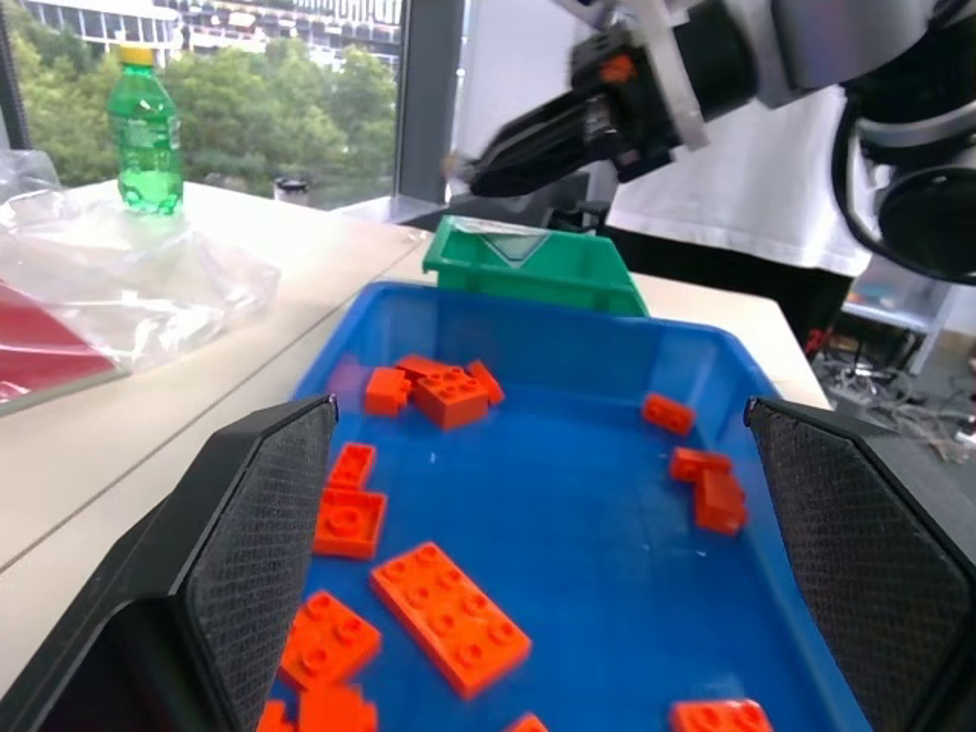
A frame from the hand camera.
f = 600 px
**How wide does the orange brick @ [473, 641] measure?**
Maybe 3.0 centimeters.

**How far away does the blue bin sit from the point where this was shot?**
Approximately 24.8 centimeters.

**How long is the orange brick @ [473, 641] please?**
Around 6.1 centimeters long.

